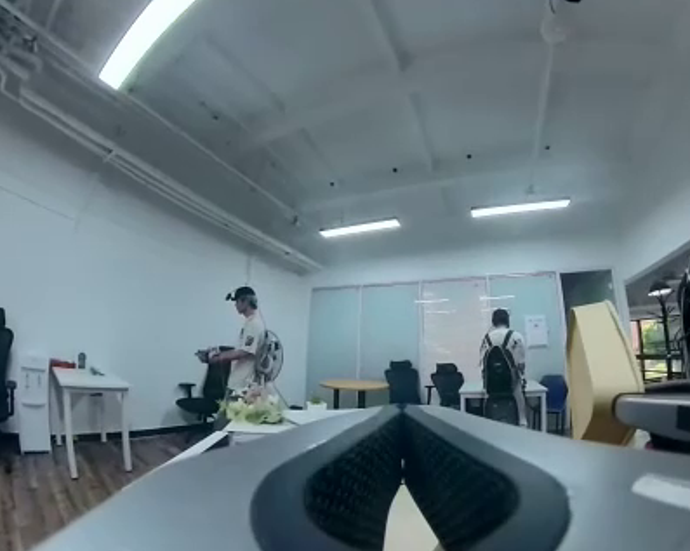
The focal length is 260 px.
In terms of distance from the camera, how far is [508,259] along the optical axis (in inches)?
162.83

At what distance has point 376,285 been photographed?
531.5 cm

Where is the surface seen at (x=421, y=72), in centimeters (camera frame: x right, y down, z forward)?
(74.8, -232.7, 244.7)

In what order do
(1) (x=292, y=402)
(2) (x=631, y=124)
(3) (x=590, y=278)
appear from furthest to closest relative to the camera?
1. (1) (x=292, y=402)
2. (3) (x=590, y=278)
3. (2) (x=631, y=124)

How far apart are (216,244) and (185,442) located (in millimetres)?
2916

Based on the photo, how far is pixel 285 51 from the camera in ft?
7.94

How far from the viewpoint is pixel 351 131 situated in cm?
350.2

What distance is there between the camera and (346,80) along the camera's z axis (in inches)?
107.45

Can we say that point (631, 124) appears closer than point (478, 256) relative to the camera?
Yes

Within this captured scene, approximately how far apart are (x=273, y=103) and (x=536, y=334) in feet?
17.28

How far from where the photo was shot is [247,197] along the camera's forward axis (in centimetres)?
476.8

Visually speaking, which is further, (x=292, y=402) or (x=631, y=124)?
(x=292, y=402)

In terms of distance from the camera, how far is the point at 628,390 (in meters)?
0.13

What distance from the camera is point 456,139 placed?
3268 millimetres

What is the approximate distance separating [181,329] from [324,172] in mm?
3291

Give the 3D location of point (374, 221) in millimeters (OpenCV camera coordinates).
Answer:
(424, -808, 3845)

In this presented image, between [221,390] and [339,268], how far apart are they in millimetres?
3422

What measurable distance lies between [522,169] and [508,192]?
0.60m

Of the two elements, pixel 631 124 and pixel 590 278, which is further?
pixel 590 278

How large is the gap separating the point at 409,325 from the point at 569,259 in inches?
127.95

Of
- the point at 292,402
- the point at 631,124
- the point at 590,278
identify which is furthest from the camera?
the point at 292,402

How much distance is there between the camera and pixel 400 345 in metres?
4.68

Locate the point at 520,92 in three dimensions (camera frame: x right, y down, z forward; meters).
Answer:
(1.977, -2.267, 2.305)
